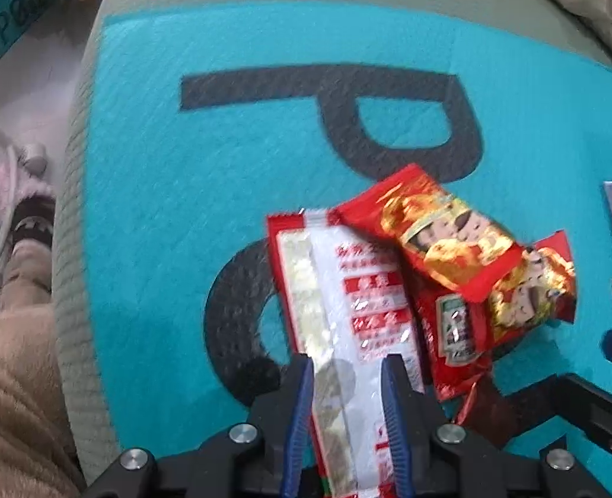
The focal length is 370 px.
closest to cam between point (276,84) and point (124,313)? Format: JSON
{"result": "point (124,313)"}
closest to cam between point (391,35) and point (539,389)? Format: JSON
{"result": "point (539,389)"}
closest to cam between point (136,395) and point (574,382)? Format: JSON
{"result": "point (574,382)"}
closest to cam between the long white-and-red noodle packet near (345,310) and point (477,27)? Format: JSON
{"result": "long white-and-red noodle packet near (345,310)"}
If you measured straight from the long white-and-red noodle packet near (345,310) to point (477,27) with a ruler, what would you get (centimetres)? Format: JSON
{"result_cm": 24.9}
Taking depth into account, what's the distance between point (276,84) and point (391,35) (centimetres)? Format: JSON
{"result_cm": 9.2}
